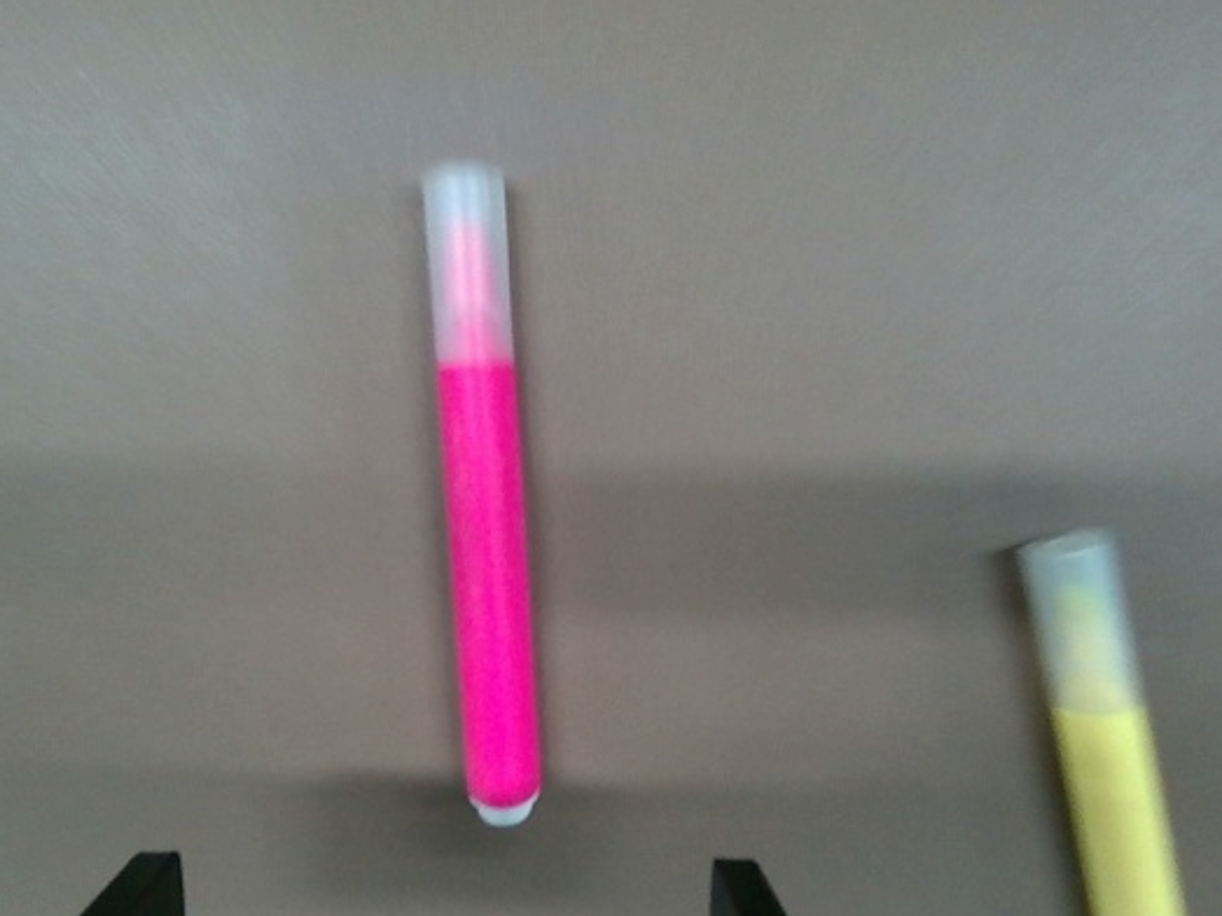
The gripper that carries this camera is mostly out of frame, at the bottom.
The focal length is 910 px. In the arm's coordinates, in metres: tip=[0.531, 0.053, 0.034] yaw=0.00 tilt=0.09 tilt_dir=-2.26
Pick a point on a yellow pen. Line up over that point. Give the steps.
Yellow pen: pixel (1073, 578)
Going straight down, the gripper lands at: (471, 807)
Offset right in the picture ~ 0.122 m
Offset up in the picture ~ 0.049 m
Picture right, in the arm's axes = (cos(yaw), sin(yaw)) = (cos(0.00), sin(0.00)) = (1.000, 0.000)
Picture up, in the arm's axes = (-sin(yaw), cos(yaw)) = (0.000, 1.000)
Move = offset right * picture right + offset up * picture up = 0.122 * (1.000, 0.000) + 0.049 * (0.000, 1.000) = (0.122, 0.049) m
Target = tip + move = (0.531, 0.053) + (0.122, 0.049) = (0.653, 0.102) m
Distance to move = sqrt(0.122**2 + 0.049**2) = 0.131 m
Lined up before the move (within 0.02 m)? 0.131 >= 0.02, so no
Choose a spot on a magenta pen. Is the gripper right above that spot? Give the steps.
Magenta pen: pixel (475, 391)
Going straight down, the gripper lands at: (471, 807)
Offset right in the picture ~ 0.004 m
Offset up in the picture ~ 0.087 m
Picture right, in the arm's axes = (cos(yaw), sin(yaw)) = (cos(0.00), sin(0.00)) = (1.000, 0.000)
Picture up, in the arm's axes = (-sin(yaw), cos(yaw)) = (0.000, 1.000)
Move = offset right * picture right + offset up * picture up = 0.004 * (1.000, 0.000) + 0.087 * (0.000, 1.000) = (0.004, 0.087) m
Target = tip + move = (0.531, 0.053) + (0.004, 0.087) = (0.535, 0.140) m
Distance to move = sqrt(0.004**2 + 0.087**2) = 0.087 m
Lined up (within 0.02 m)? 0.087 >= 0.02, so no
